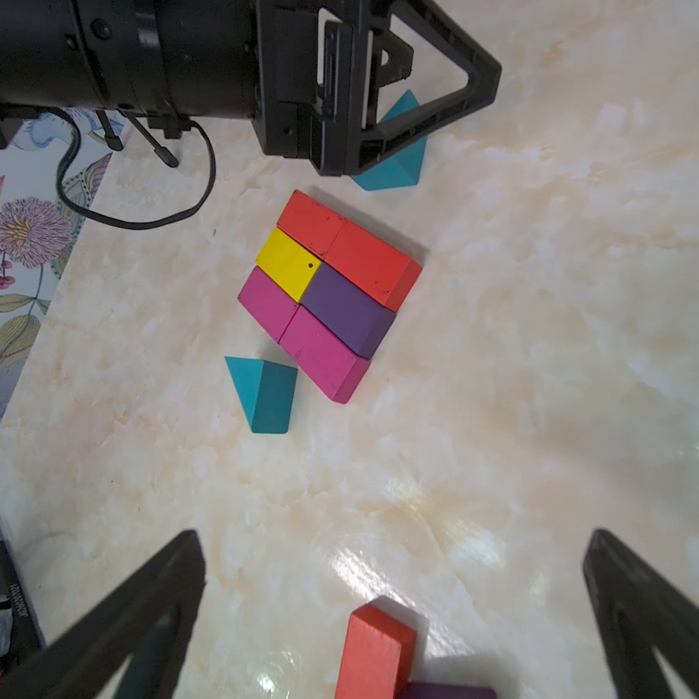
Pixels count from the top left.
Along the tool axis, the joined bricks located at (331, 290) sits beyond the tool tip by seventeen centimetres.
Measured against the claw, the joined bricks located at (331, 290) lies left.
